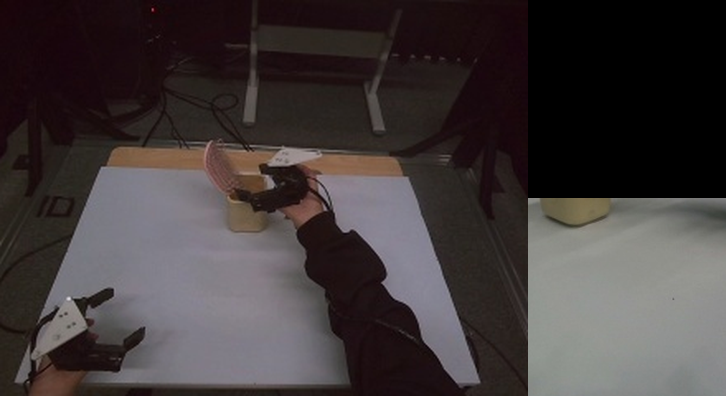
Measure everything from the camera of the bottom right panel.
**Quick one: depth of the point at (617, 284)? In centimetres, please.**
Maybe 25.4 centimetres.

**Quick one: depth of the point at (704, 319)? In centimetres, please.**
The camera is 22.4 centimetres from the point at (704, 319).

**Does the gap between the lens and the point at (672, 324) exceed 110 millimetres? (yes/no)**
Yes.

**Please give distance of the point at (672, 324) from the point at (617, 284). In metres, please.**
0.069 metres

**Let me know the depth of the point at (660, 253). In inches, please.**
The point at (660, 253) sits about 12.2 inches away.

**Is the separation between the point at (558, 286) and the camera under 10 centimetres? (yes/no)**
No.

